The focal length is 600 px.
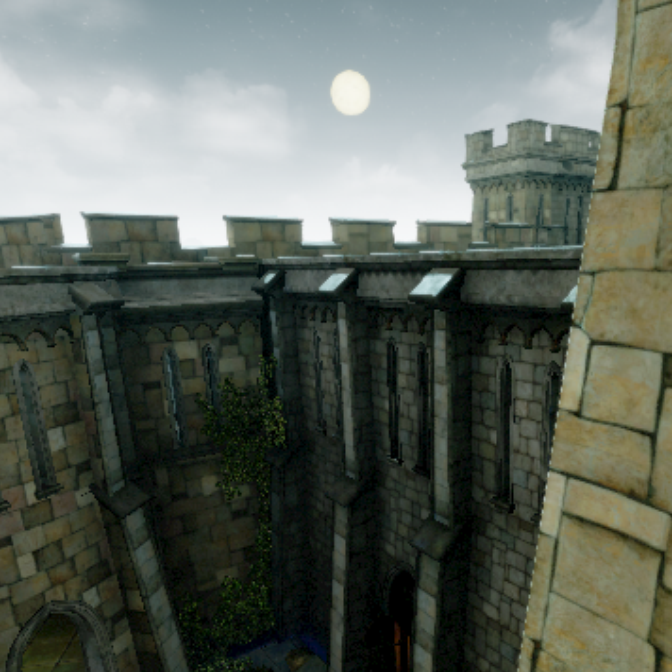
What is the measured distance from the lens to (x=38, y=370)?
12389 millimetres

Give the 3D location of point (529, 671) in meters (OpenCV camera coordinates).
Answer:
(1.18, 2.05, 3.31)

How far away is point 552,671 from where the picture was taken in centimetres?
316

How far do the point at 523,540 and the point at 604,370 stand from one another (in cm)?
747

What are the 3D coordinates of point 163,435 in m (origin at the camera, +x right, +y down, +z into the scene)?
(-4.16, 2.56, 15.47)

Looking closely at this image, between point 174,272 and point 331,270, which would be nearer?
point 331,270

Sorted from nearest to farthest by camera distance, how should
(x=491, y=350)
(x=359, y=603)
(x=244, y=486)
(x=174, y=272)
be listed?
1. (x=491, y=350)
2. (x=359, y=603)
3. (x=174, y=272)
4. (x=244, y=486)

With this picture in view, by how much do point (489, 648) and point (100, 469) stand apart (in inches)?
347

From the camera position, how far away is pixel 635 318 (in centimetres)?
277

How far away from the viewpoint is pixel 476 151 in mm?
29744

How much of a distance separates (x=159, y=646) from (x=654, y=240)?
14192 mm

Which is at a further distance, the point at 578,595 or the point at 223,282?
the point at 223,282

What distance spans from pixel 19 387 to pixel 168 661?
699 centimetres

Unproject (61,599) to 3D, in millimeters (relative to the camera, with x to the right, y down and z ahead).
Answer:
(-5453, 5368, 12332)

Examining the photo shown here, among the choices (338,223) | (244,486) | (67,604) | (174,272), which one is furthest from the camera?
(338,223)

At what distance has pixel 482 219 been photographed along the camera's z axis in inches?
1183

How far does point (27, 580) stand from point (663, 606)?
12407 mm

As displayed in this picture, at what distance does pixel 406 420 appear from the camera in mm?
12063

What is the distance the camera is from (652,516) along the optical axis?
2.65 m

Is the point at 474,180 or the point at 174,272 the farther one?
the point at 474,180

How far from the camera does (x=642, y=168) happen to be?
2.77 meters

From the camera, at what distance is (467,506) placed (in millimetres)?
10408

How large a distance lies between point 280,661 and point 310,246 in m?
12.9
